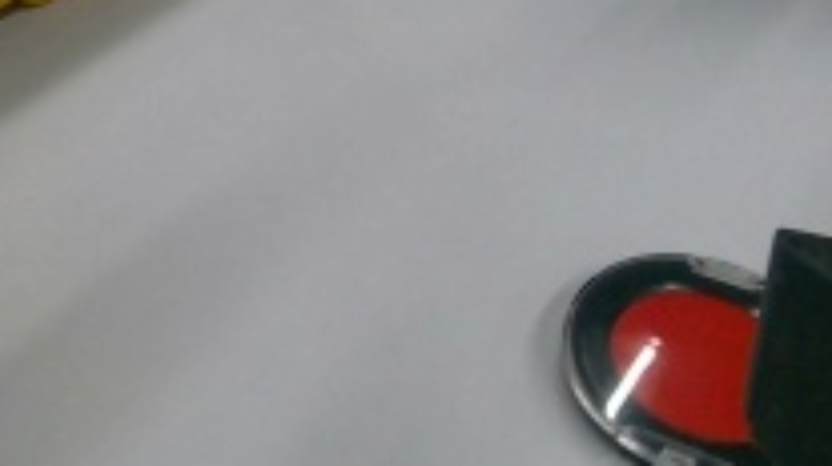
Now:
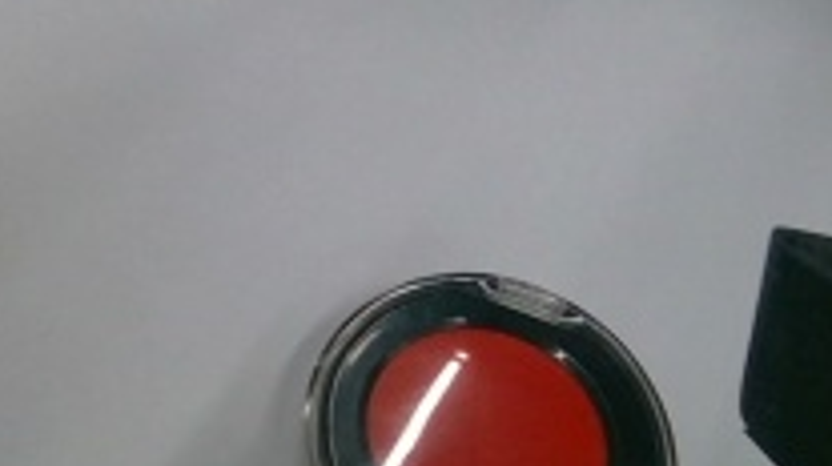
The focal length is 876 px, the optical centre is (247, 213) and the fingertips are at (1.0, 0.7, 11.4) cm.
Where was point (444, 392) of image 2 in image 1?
[668, 334]
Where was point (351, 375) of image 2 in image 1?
[594, 321]
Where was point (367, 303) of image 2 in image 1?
[597, 274]
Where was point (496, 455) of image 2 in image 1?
[713, 376]
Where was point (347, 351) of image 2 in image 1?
[588, 306]
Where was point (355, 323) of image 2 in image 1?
[591, 288]
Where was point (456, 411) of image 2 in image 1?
[678, 347]
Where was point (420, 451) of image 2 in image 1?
[652, 372]
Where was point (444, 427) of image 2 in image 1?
[669, 357]
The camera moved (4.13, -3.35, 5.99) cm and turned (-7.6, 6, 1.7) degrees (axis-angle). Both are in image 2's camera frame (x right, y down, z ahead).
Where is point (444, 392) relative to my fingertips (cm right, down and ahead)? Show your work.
Match in image 1: (668, 334)
Lens distortion: small
Corrected for the turn = (668, 334) rotated by (7.6, -6, -1.7) degrees = (559, 204)
Disparity in y = 204 - 392 = -188 px
Pixels from centre = 204 - 213 = -9 px
Depth = (focal length * move down - pixels from centre * move ahead) / disparity = (876 * (-3.35) - (-9) * 5.99) / (-188) = (-2934.6 - (-53.91)) / (-188) = -2880.69 / (-188) = 15.3 cm
Right of the camera = (x - centre x) * depth / focal length = (444 - 247) * 15.3 / 876 = 3.4 cm
Down from the camera = (y - centre y) * depth / focal length = (392 - 213) * 15.3 / 876 = 3.1 cm
Offset = (right, down, depth) - fingertips = (3.4, 3.1, 15.3) - (1.0, 0.7, 11.4) = (2.4, 2.4, 3.9) cm
Between the fingers? no
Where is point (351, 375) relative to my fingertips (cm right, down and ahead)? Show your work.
Match in image 1: (594, 321)
Lens distortion: small
Corrected for the turn = (594, 321) rotated by (7.6, -6, -1.7) degrees = (491, 194)
Disparity in y = 194 - 375 = -181 px
Pixels from centre = 194 - 213 = -19 px
Depth = (focal length * move down - pixels from centre * move ahead) / disparity = (876 * (-3.35) - (-19) * 5.99) / (-181) = (-2934.6 - (-113.81)) / (-181) = -2820.79 / (-181) = 15.6 cm
Right of the camera = (x - centre x) * depth / focal length = (351 - 247) * 15.6 / 876 = 1.9 cm
Down from the camera = (y - centre y) * depth / focal length = (375 - 213) * 15.6 / 876 = 2.9 cm
Offset = (right, down, depth) - fingertips = (1.9, 2.9, 15.6) - (1.0, 0.7, 11.4) = (0.9, 2.2, 4.2) cm
Between the fingers? no
